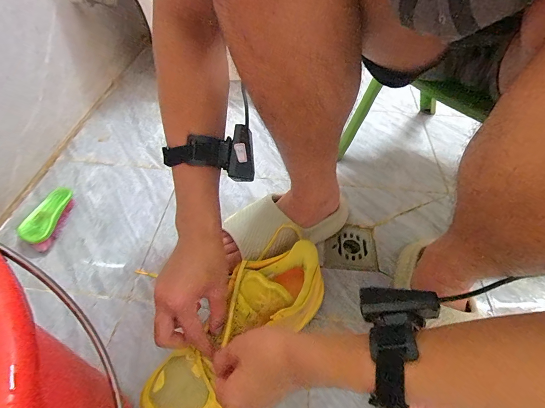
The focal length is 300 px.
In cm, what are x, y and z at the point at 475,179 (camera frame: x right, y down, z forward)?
(15.9, -1.9, 23.5)

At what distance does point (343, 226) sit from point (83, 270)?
0.49 meters

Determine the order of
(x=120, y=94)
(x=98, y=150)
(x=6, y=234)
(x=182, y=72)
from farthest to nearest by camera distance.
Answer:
(x=120, y=94) > (x=98, y=150) > (x=6, y=234) > (x=182, y=72)

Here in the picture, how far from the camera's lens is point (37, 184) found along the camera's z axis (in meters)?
0.69

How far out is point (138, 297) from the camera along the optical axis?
20.26 inches

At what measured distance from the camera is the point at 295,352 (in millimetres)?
271

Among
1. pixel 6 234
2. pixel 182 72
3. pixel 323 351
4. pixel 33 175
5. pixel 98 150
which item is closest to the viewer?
pixel 323 351

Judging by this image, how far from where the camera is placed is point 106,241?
0.59 meters

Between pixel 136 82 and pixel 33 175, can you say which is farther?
pixel 136 82

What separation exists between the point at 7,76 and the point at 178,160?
530mm

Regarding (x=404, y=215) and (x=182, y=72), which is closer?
(x=182, y=72)

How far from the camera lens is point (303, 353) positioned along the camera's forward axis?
0.27 metres

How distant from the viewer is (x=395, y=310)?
10.99 inches

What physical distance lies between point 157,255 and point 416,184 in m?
0.58

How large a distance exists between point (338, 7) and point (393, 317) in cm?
26.5

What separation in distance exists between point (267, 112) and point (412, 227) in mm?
428

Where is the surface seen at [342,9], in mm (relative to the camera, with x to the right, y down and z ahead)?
(56, -154, 237)

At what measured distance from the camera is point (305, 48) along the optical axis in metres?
0.26

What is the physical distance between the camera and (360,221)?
62.8 centimetres

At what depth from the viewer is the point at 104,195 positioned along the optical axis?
0.66m

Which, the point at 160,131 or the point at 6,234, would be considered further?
the point at 160,131

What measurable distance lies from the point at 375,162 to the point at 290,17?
22.38 inches

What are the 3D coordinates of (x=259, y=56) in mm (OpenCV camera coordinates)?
(-11, -134, 272)
